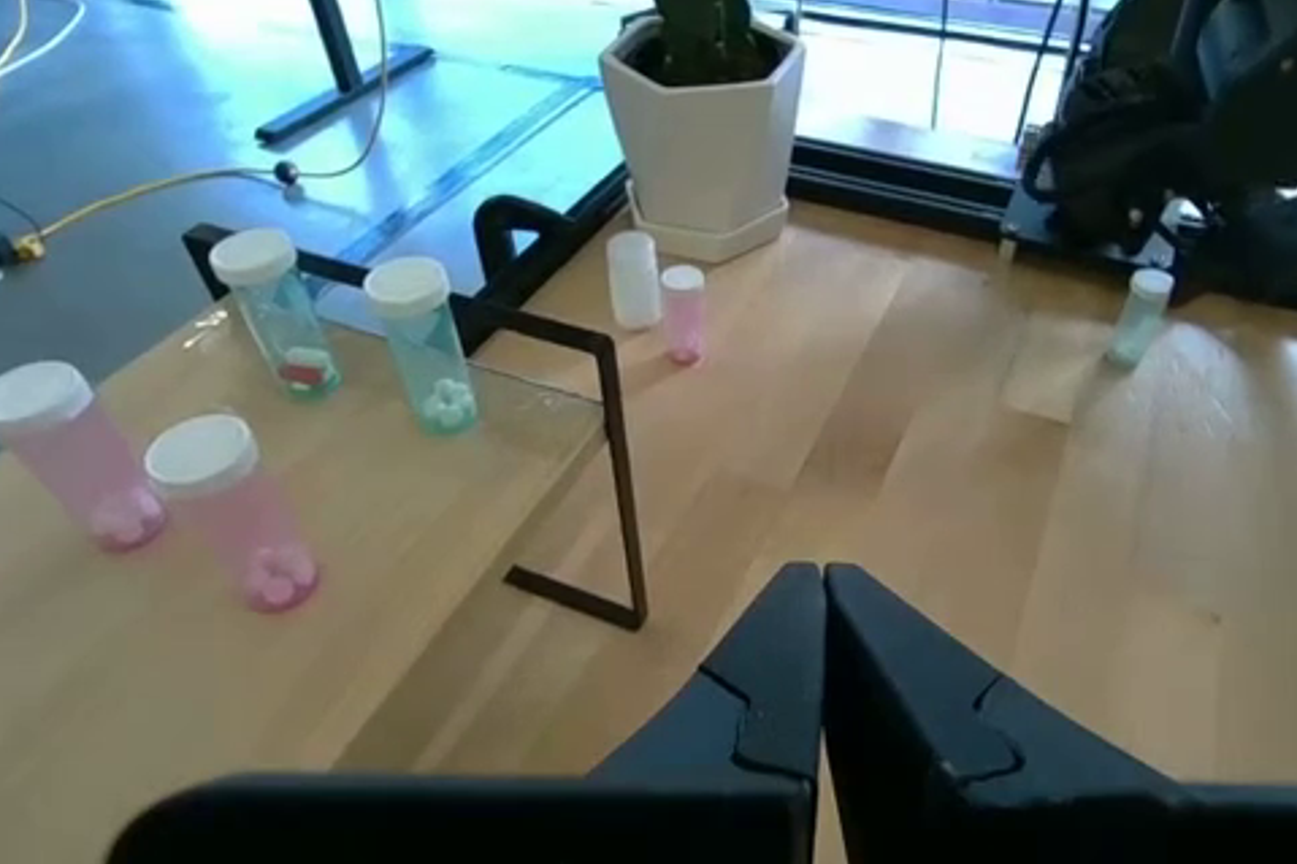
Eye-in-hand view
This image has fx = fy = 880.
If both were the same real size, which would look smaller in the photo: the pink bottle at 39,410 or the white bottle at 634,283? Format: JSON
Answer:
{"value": "the white bottle"}
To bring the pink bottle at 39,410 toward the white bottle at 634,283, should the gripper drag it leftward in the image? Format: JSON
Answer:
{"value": "no"}
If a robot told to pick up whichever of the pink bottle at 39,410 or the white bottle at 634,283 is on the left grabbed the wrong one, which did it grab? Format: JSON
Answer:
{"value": "the white bottle"}
